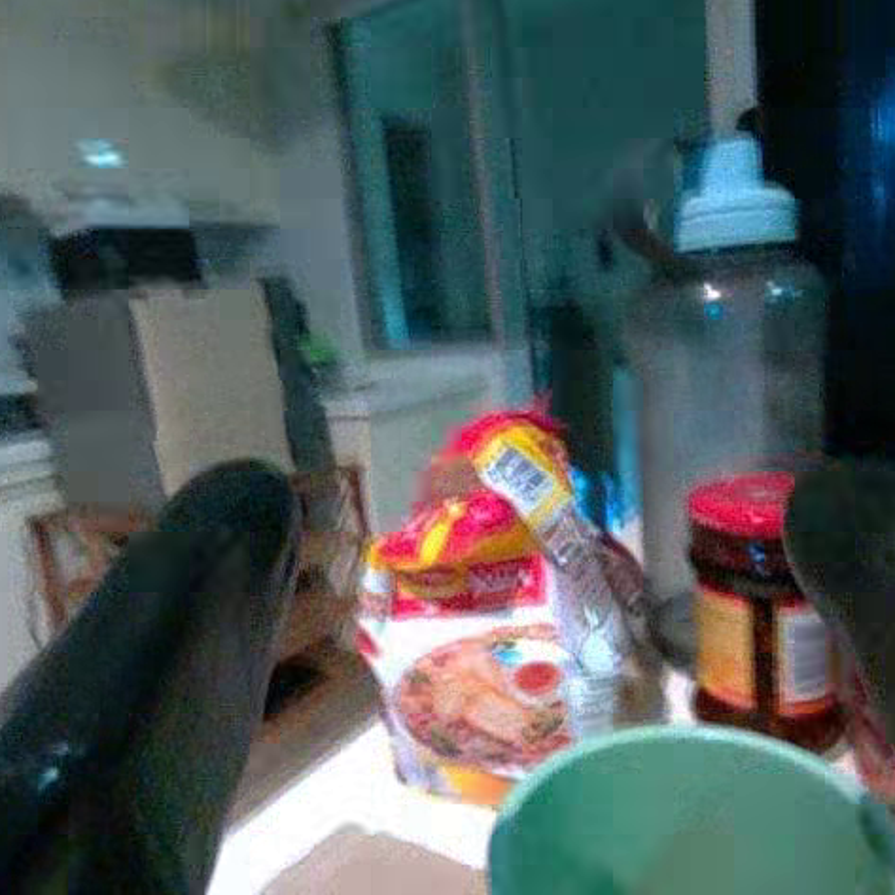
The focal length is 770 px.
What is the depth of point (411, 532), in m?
0.303
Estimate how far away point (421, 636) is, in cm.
30.3
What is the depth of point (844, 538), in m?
0.086
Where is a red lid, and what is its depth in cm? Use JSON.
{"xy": [744, 502], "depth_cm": 30.1}
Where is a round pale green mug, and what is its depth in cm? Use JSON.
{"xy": [693, 822], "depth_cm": 18.9}
